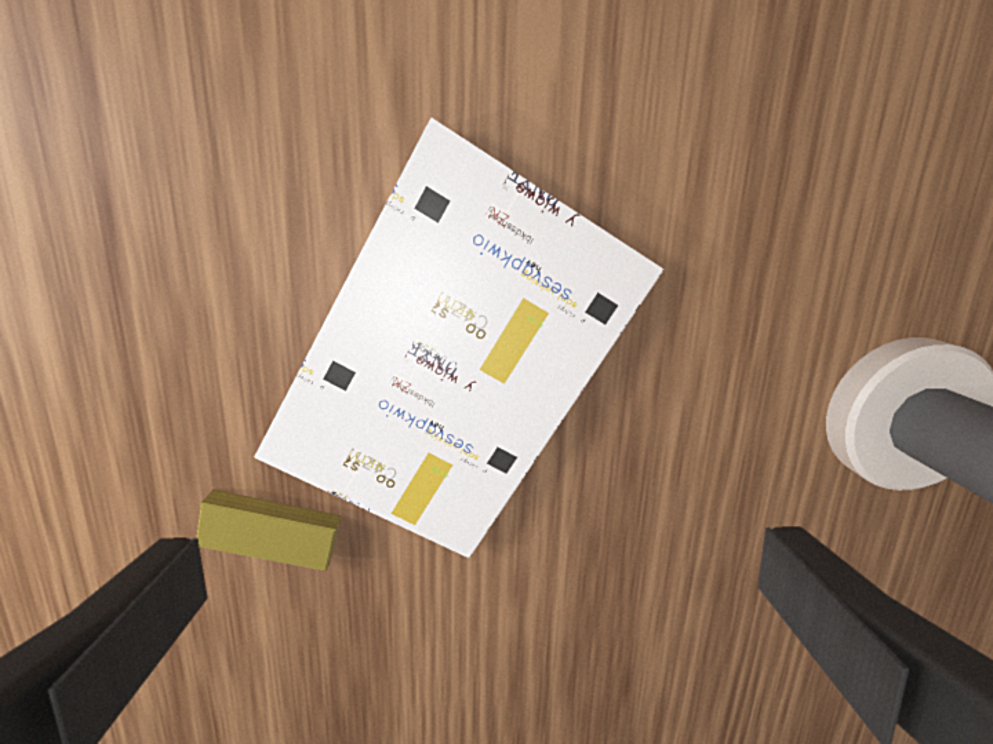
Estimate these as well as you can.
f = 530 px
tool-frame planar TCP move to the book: Left: 14mm / up: 7mm
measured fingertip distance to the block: 240mm
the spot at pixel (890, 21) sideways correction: Right: 197mm
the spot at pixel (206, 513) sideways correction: Left: 155mm
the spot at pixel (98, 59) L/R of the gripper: Left
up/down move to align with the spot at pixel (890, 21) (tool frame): Up: 162mm
